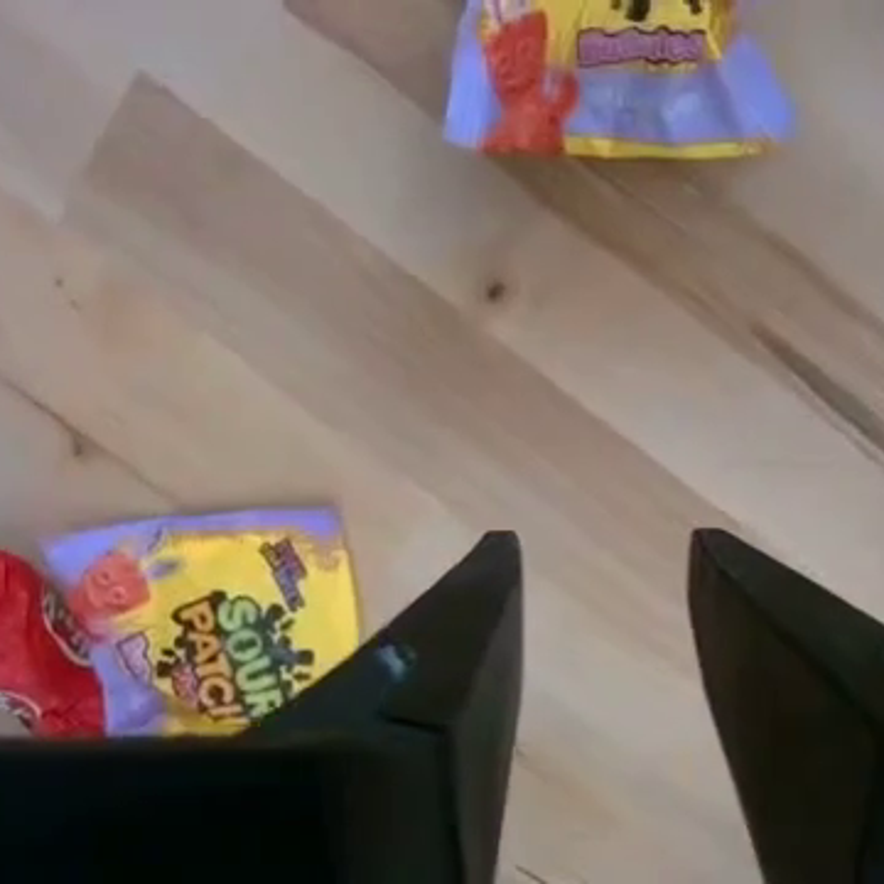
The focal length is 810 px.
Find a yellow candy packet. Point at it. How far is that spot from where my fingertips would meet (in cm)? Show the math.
Where the fingertips would meet: at (630, 573), depth ≈ 10.9 cm
Yellow candy packet: at (214, 597), depth ≈ 21.5 cm
Ahead = object depth - fingertip depth = 21.5 - 10.9 = 10.6 cm
Right of the fingertips ≈ -10.2 cm
Down from the fingertips ≈ 2.5 cm
Total distance = sqrt(ahead^2 + right^2 + down^2) = sqrt(10.6^2 + (-10.2)^2 + 2.5^2) = 14.9 cm
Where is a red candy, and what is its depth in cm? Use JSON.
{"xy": [6, 639], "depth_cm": 20.7}
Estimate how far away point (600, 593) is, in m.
0.217
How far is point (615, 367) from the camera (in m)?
0.195
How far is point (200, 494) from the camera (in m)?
0.216
